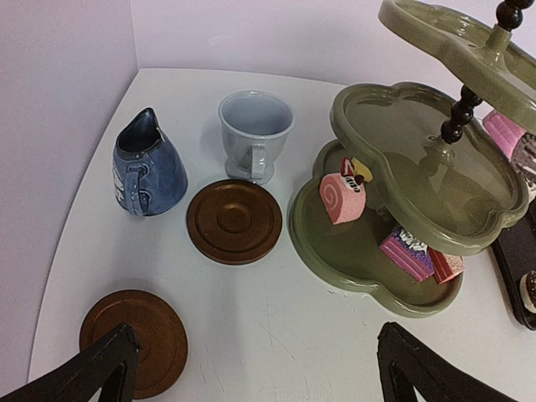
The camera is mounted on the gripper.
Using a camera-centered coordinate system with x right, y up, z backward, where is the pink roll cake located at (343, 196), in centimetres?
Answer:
9.3, -0.1, -31.0
